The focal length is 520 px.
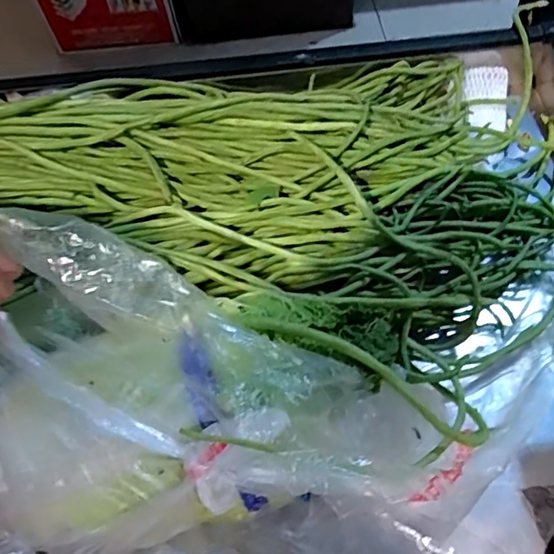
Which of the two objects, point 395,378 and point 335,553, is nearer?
point 395,378

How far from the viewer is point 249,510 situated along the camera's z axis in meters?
0.355

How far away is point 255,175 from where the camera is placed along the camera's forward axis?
543mm

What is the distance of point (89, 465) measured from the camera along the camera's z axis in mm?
339

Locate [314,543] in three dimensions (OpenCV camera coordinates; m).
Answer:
(0.032, 0.222, 0.416)

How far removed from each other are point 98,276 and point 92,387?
81 millimetres

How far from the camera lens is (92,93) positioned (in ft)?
1.868

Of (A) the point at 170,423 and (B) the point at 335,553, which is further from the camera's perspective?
(B) the point at 335,553

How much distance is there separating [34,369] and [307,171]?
0.310 m

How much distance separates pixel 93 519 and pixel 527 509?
0.349 meters

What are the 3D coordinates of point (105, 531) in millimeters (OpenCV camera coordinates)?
(-114, 171, 352)

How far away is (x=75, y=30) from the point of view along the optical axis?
1.904 meters

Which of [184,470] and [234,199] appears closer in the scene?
[184,470]

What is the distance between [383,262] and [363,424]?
184 mm

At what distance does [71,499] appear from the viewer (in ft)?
1.133

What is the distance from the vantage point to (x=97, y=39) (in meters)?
1.916

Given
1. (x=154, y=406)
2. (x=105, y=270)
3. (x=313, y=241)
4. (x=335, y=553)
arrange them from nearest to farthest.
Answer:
1. (x=105, y=270)
2. (x=154, y=406)
3. (x=335, y=553)
4. (x=313, y=241)

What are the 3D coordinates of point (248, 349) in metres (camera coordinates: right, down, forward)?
(-0.016, 0.043, 0.306)

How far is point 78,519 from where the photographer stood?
0.350 metres

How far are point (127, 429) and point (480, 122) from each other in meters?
0.522

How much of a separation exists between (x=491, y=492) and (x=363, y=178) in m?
0.325

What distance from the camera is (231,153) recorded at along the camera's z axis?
0.549 metres

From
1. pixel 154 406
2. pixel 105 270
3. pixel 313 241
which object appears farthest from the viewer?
pixel 313 241
